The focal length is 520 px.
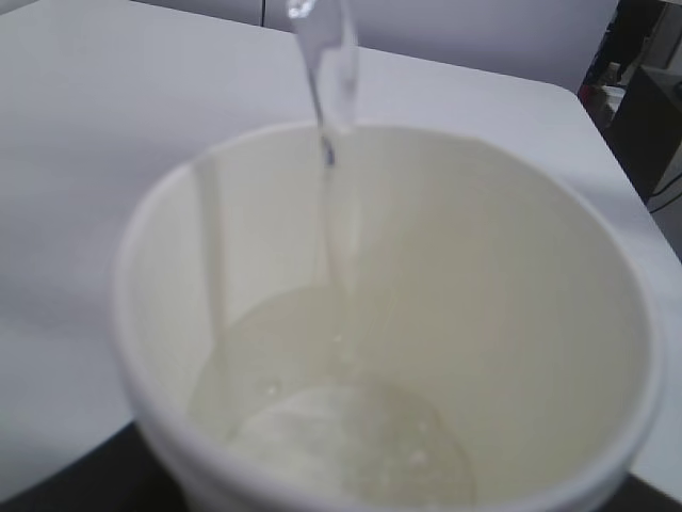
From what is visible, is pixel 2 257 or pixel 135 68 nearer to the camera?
pixel 2 257

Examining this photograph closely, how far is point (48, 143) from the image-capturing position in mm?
344

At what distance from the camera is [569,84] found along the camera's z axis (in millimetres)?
653

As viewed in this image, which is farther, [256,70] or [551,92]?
[551,92]

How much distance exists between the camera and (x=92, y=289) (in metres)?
0.248

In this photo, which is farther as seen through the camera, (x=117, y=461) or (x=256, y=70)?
(x=256, y=70)

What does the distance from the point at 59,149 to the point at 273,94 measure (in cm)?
18.8

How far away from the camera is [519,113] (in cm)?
51.9

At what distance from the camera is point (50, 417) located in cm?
19.4

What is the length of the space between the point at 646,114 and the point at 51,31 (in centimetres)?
121.0

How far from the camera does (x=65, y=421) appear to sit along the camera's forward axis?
0.194 meters

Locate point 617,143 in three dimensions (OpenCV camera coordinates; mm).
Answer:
(686, -234, 1318)

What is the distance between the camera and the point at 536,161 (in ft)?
1.428

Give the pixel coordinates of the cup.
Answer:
(513, 320)

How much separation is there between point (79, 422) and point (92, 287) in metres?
0.073

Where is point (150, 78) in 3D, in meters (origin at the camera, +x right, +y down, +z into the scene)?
(-0.164, -0.136, 0.452)

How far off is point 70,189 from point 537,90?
0.485 metres

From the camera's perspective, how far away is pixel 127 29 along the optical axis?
539mm
